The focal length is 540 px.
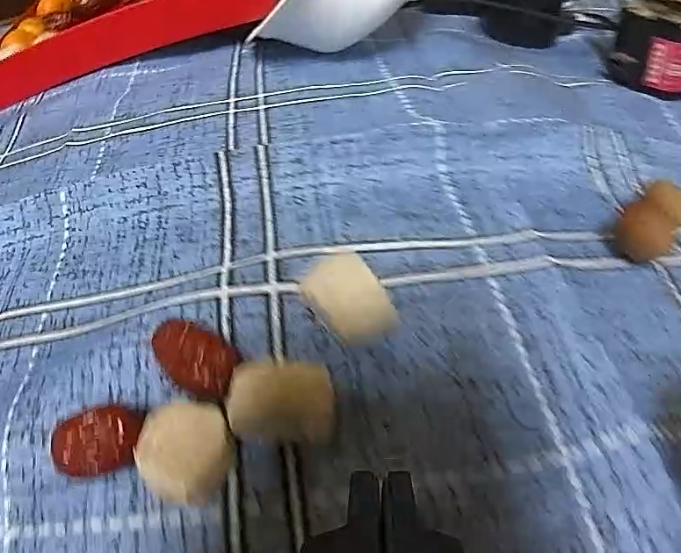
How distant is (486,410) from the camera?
0.14 metres

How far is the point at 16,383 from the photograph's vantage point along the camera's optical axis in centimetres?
15.3

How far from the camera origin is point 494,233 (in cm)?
19.2

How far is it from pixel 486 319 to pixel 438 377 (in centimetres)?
2.7

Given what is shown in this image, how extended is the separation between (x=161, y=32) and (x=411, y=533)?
1.110 feet

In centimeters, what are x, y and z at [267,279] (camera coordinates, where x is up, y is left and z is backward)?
(-0.1, 2.4, -17.9)

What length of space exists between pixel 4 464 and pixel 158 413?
5.7cm

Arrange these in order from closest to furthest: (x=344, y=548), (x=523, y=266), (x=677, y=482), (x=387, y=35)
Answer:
(x=344, y=548) < (x=677, y=482) < (x=523, y=266) < (x=387, y=35)

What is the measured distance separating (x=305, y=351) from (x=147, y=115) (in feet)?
0.62

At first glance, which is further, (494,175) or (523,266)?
(494,175)

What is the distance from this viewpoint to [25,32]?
35.5 centimetres

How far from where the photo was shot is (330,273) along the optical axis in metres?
0.15

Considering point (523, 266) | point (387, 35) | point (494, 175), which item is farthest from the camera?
point (387, 35)

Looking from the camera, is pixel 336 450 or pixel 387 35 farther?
pixel 387 35

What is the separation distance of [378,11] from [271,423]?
237 mm

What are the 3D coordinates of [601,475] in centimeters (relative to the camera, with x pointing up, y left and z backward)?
(-5.1, -6.9, -12.3)

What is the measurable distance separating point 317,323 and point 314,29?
0.630 feet

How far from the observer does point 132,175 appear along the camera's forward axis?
208mm

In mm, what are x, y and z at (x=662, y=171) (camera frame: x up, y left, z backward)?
(54, -150, -220)

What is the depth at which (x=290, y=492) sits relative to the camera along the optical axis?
0.415 ft

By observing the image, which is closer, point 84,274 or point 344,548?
point 344,548

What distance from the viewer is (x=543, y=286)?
0.565 feet

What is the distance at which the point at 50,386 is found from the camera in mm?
151
